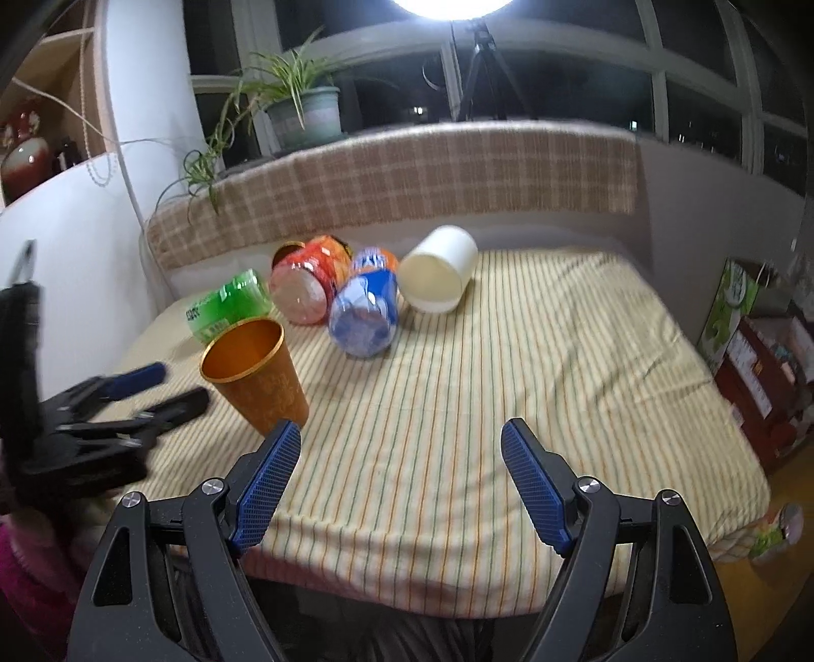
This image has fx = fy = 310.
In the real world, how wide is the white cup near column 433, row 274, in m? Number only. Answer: 0.067
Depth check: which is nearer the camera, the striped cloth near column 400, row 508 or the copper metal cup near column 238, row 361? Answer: striped cloth
